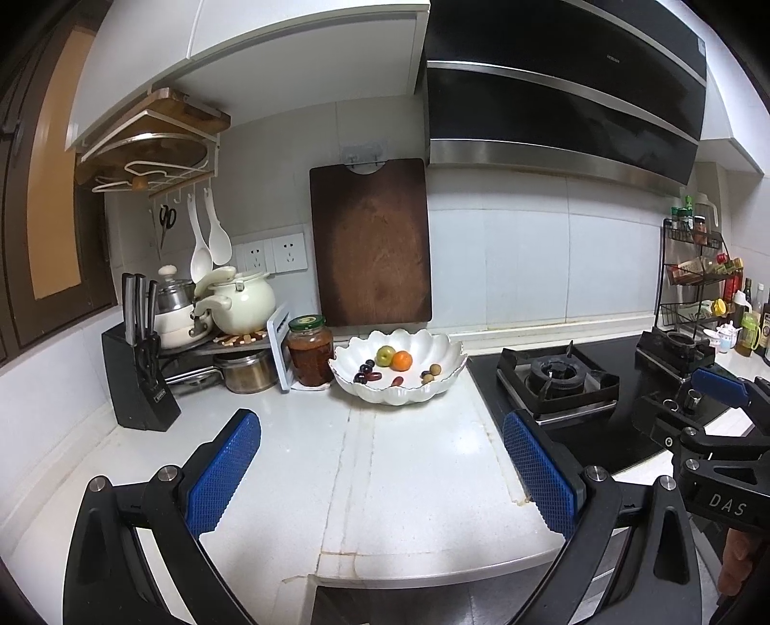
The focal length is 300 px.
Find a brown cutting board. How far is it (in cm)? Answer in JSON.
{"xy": [371, 243], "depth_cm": 65.8}
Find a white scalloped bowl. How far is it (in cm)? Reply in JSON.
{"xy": [438, 346], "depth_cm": 68.7}
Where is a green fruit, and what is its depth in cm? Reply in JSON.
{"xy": [384, 355], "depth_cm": 67.5}
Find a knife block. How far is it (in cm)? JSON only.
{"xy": [142, 380], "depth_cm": 44.2}
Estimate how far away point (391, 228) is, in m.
0.646
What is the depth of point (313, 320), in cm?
62.0
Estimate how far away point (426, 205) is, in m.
0.625
